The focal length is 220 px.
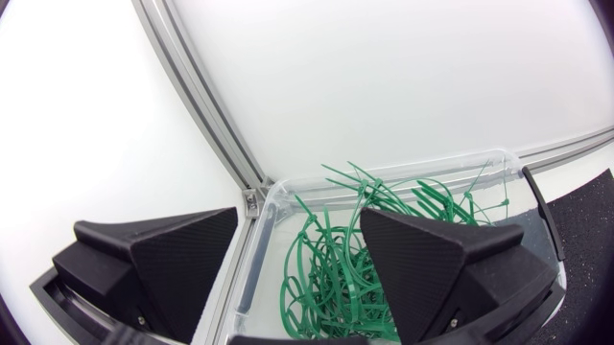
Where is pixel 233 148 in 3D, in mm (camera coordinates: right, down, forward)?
(-103, -14, 338)

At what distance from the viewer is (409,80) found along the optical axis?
0.26 metres

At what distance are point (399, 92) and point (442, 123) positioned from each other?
95 mm

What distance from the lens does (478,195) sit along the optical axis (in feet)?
0.96

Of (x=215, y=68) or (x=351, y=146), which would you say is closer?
(x=215, y=68)

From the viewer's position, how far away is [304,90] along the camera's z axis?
30.0 cm

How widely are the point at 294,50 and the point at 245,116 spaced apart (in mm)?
137

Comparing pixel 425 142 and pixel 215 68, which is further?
pixel 425 142

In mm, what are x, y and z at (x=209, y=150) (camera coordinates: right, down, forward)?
(-143, -9, 333)

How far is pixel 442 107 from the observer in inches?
10.66

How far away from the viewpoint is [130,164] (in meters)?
0.20

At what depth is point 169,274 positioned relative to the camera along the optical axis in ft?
0.17

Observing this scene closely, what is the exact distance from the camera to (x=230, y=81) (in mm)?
306

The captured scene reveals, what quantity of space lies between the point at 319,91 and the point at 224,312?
1.201 feet

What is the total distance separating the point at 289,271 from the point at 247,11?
0.40 metres

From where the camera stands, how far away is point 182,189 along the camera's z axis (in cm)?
27.0

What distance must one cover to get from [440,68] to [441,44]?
1.38 inches

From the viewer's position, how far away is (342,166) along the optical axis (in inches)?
15.06

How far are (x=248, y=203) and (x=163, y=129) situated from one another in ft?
0.70

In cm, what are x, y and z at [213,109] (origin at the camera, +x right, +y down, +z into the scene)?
(-12.5, -6.9, 29.9)
